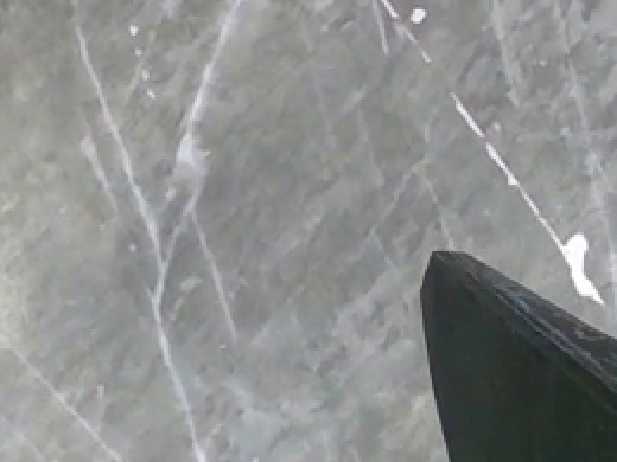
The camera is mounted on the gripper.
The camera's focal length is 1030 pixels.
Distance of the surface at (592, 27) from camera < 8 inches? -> no
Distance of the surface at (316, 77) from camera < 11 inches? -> no
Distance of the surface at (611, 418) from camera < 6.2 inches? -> yes
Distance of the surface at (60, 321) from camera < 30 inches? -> yes
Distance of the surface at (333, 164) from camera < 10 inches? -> no
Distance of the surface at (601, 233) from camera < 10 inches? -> no
